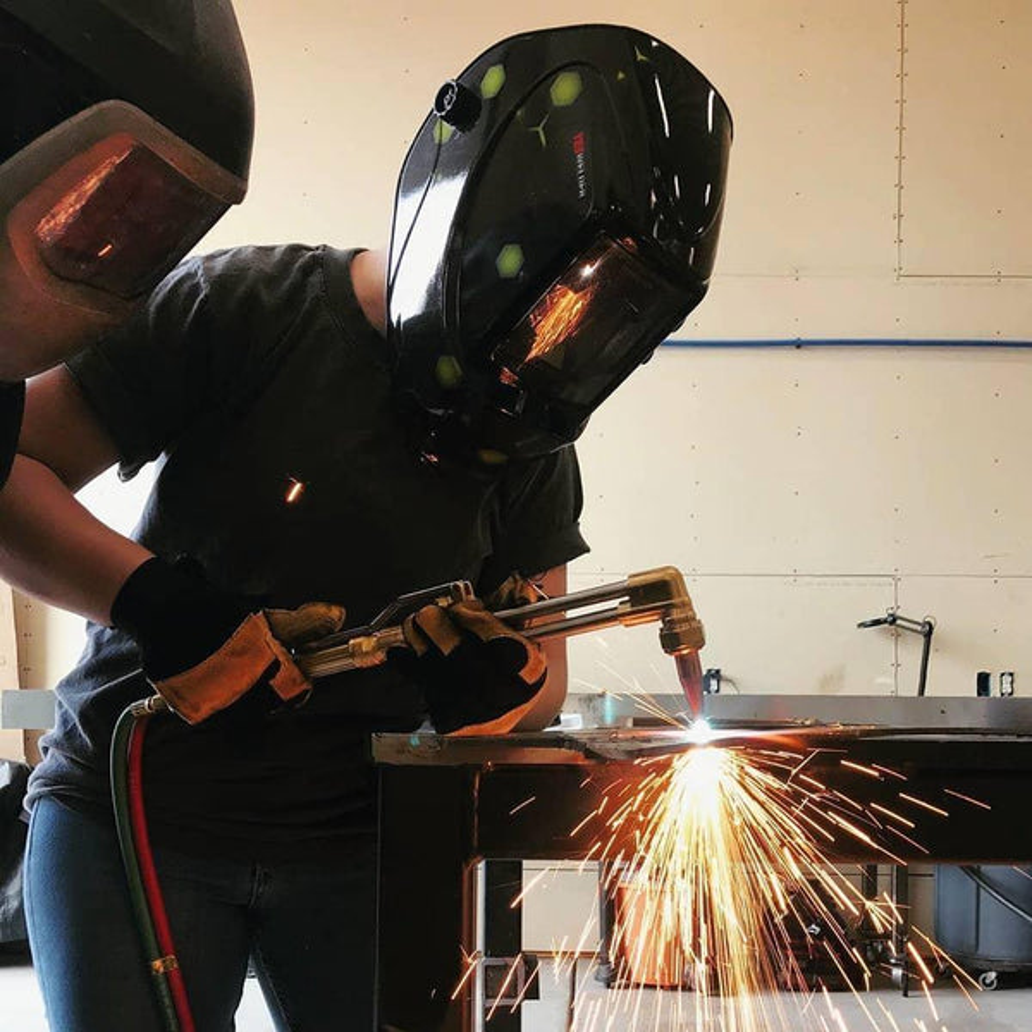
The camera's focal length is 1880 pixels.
Would the second welding helmet at pixel (549, 233) make it through a 0.1 metres-wide passage? (yes/no) No
distance camera the second welding helmet at pixel (549, 233)
Use a full sentence. The estimated depth of the second welding helmet at pixel (549, 233) from the camera is 1.33 metres.
Compute the depth of the cutting torch at pixel (539, 625) in camera coordinates. Use a full sentence. The cutting torch at pixel (539, 625) sits 1.35 metres from the camera.
